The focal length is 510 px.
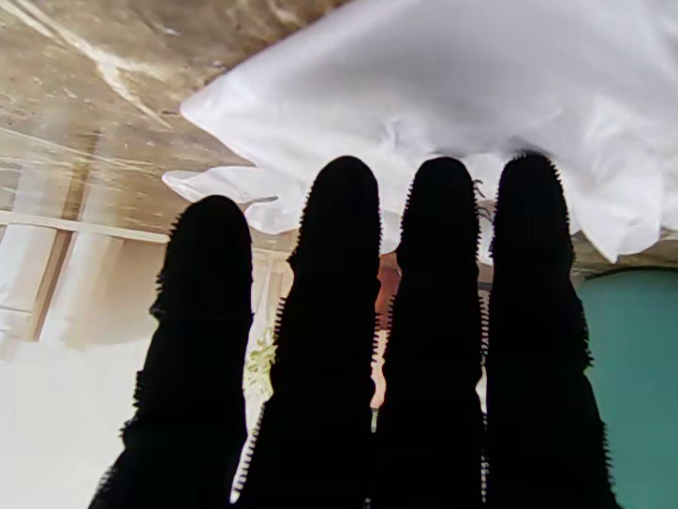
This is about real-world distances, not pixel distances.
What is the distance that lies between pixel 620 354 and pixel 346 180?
23.8 centimetres

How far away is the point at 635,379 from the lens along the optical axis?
0.255 metres

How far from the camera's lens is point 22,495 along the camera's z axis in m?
0.708

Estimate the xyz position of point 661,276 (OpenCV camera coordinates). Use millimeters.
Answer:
(177, 12, 259)

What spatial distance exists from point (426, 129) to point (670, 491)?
235 mm

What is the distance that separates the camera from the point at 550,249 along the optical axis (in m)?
0.092

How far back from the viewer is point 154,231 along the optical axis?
0.622 m

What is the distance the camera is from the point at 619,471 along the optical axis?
249 mm

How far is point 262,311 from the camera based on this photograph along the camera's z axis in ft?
2.164

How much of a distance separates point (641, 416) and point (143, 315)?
2.027ft

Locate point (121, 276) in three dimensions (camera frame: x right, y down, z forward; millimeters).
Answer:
(-286, 26, 741)

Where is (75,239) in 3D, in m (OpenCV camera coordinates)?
(-0.362, -0.024, 0.778)

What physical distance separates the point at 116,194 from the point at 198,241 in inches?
12.16

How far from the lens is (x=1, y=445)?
73.1 cm

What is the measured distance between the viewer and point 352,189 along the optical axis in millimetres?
95

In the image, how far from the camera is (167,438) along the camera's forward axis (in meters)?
0.093
